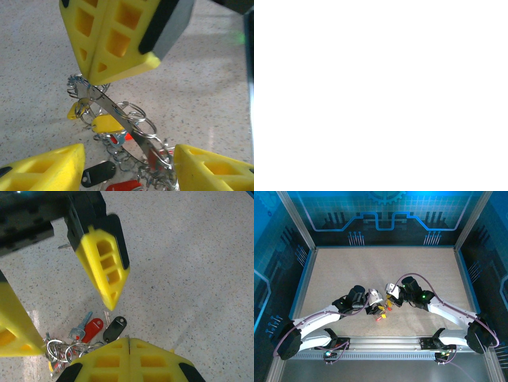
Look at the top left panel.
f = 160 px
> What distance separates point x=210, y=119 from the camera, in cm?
Looks like 23.7 cm.
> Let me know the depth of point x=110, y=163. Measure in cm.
Roughly 20.8 cm.
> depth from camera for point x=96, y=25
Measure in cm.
6.6 cm, roughly.
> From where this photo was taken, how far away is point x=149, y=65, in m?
Roughly 0.069 m.
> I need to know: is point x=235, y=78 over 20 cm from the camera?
yes
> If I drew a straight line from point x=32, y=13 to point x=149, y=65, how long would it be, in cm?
About 45.8 cm.
